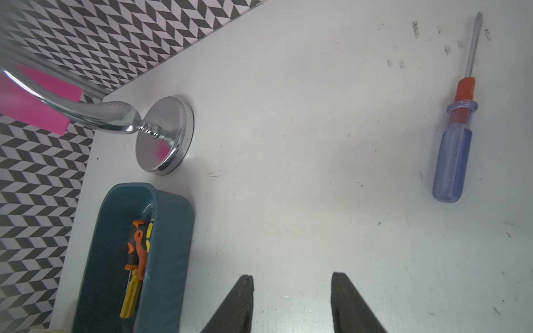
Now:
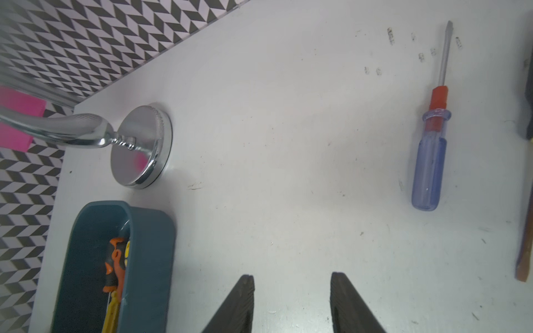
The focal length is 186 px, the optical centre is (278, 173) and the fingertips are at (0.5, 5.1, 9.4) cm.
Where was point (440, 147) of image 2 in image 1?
[464, 138]
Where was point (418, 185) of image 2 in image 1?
[440, 176]
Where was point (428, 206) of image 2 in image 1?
[450, 197]
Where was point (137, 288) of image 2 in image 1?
[157, 266]
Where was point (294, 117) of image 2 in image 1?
[314, 110]
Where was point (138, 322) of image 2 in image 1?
[158, 298]
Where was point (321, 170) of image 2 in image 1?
[339, 160]
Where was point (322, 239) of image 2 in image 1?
[337, 227]
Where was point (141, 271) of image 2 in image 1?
[161, 251]
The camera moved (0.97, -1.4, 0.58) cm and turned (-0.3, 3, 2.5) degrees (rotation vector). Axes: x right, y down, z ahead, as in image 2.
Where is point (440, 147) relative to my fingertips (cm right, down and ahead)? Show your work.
Same point in image 1: (464, 138)
Lens distortion: small
With the camera's turn undone = (464, 138) rotated by (0.3, -3, -2.5) degrees = (444, 131)
Disparity in y = 131 - 147 = -16 px
Pixels from centre = 131 - 173 = -42 px
Depth = (focal length * move down - pixels from centre * move ahead) / disparity = (186 * (-1.4) - (-42) * 0.58) / (-16) = (-260.4 - (-24.36)) / (-16) = -236.04 / (-16) = 14.8 cm
Right of the camera = (x - centre x) * depth / focal length = (440 - 278) * 14.8 / 186 = 12.9 cm
Down from the camera = (y - centre y) * depth / focal length = (147 - 173) * 14.8 / 186 = -2.1 cm
Offset = (right, down, depth) - fingertips = (12.9, -2.1, 14.8) - (0.5, 5.1, 9.4) = (12.4, -7.2, 5.4) cm
Would the fingertips close on that exact spot? no
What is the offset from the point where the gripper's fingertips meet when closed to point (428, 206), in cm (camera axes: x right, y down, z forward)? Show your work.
Same point in image 1: (450, 197)
Lens distortion: small
With the camera's turn undone = (450, 197) rotated by (0.3, -3, -2.5) degrees = (433, 188)
Disparity in y = 188 - 206 = -18 px
Pixels from centre = 188 - 173 = 15 px
Depth = (focal length * move down - pixels from centre * move ahead) / disparity = (186 * (-1.4) - 15 * 0.58) / (-18) = (-260.4 - 8.7) / (-18) = -269.1 / (-18) = 15.0 cm
Right of the camera = (x - centre x) * depth / focal length = (428 - 278) * 15.0 / 186 = 12.1 cm
Down from the camera = (y - centre y) * depth / focal length = (206 - 173) * 15.0 / 186 = 2.7 cm
Offset = (right, down, depth) - fingertips = (12.1, 2.7, 15.0) - (0.5, 5.1, 9.4) = (11.6, -2.4, 5.6) cm
Would the fingertips close on that exact spot? no
